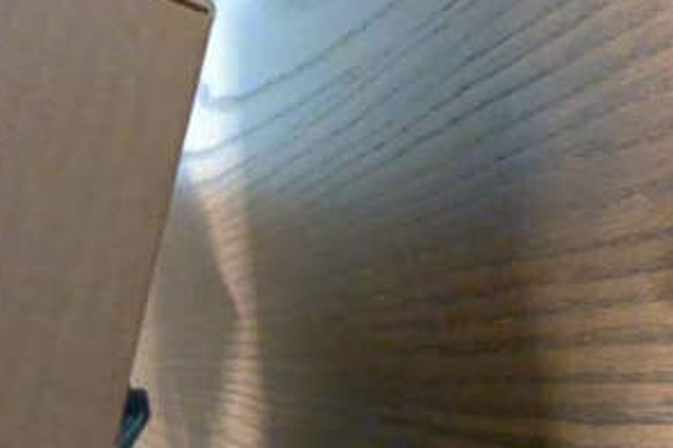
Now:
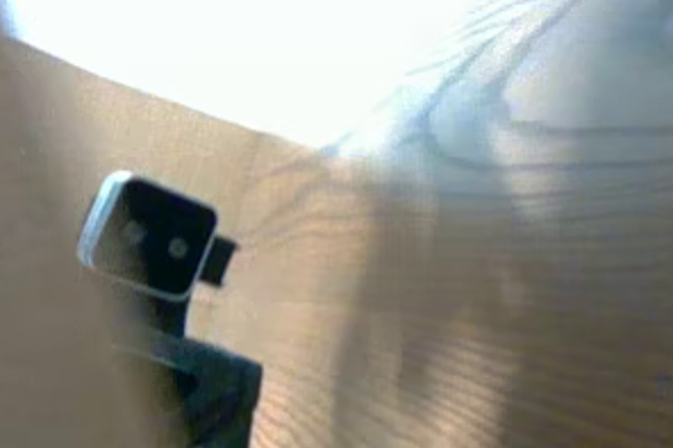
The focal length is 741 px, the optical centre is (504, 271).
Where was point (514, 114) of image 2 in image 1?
[212, 93]
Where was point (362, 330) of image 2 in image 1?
[165, 346]
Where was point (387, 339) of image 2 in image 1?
[182, 346]
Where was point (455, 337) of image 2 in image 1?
[222, 323]
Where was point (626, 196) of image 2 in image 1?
[293, 140]
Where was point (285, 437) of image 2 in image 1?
out of view
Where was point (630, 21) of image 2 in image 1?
out of view
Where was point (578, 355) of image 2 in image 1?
[296, 302]
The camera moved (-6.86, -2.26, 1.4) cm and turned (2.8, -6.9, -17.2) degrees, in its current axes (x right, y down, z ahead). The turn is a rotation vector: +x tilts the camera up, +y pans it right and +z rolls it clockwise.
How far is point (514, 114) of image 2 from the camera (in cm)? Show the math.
Same point in image 1: (212, 93)
Lens distortion: small
Without the rotation = (212, 93) rotated by (-2.8, 6.9, 17.2) degrees = (369, 74)
Shift in x = 369 - 514 = -145 px
Pixels from centre = 369 - 504 = -135 px
Depth = (focal length × move right - pixels from centre × move ahead) / shift = (741 × (-6.86) - (-135) × 1.4) / (-145) = (-5083.26 - (-189)) / (-145) = -4894.26 / (-145) = 33.8 cm
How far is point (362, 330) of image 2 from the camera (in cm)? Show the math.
Same point in image 1: (165, 346)
Lens distortion: small
Without the rotation = (165, 346) rotated by (-2.8, 6.9, 17.2) degrees = (254, 291)
Shift in x = 254 - 362 = -108 px
Pixels from centre = 254 - 504 = -250 px
Depth = (focal length × move right - pixels from centre × move ahead) / shift = (741 × (-6.86) - (-250) × 1.4) / (-108) = (-5083.26 - (-350)) / (-108) = -4733.26 / (-108) = 43.8 cm
